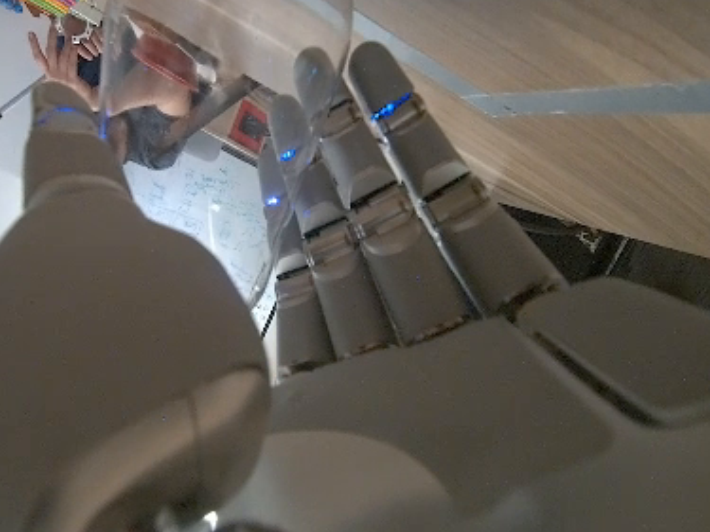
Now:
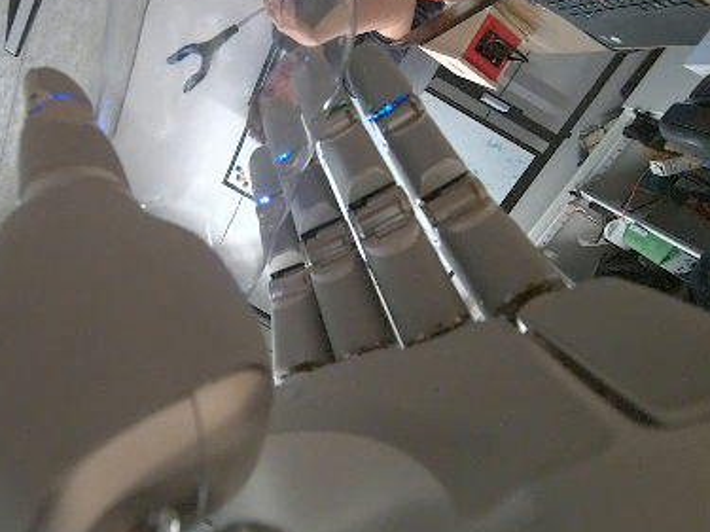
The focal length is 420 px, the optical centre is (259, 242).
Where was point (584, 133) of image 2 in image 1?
hidden
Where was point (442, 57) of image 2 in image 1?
[217, 137]
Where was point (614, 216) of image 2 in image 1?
hidden
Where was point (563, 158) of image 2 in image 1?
hidden
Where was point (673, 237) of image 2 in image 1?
hidden
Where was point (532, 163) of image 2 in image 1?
hidden
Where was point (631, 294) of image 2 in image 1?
on the gripper
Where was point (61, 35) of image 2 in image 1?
out of view
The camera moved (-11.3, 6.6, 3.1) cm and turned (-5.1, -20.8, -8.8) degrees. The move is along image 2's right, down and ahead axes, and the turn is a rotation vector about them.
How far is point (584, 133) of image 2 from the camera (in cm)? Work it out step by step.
Same point in image 1: hidden, so can't triangulate
Estimated depth ≈ 180.2 cm
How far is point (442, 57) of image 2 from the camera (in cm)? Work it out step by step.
Same point in image 1: (217, 137)
Lens distortion: small, but non-square pixels can throw off triangulation
Estimated depth ≈ 95.1 cm
